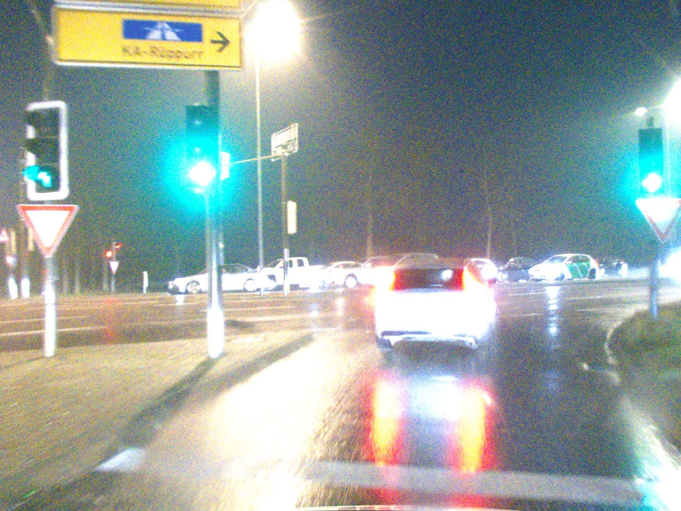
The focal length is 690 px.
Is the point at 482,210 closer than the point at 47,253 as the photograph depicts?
No

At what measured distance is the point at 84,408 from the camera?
672cm

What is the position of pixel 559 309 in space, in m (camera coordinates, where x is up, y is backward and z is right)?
(-1.38, -18.17, 5.84)

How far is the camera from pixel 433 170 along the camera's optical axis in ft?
200

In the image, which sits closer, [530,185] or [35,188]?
[35,188]

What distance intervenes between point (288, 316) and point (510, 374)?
957cm

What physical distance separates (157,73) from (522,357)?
659 centimetres

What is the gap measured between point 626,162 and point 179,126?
25.6ft

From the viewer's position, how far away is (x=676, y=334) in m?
10.9

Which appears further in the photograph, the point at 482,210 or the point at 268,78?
the point at 482,210

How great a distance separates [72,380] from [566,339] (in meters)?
8.43

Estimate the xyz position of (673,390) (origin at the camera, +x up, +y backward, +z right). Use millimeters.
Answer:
(-1343, -7098, 3474)

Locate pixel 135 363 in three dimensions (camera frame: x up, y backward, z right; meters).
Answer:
(-1.39, -9.29, -2.74)

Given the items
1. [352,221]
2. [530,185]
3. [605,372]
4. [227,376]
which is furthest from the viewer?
[530,185]

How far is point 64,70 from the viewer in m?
9.17

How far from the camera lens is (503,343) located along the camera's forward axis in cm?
1188

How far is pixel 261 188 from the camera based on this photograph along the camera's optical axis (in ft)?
84.1

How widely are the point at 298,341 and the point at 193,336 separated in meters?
2.89

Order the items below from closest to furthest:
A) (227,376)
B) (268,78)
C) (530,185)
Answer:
(227,376)
(268,78)
(530,185)

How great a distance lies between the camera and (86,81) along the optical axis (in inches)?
367

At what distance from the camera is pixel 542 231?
6848 centimetres

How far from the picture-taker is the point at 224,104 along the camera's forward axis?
970cm

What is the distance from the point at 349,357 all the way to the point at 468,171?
43292 mm
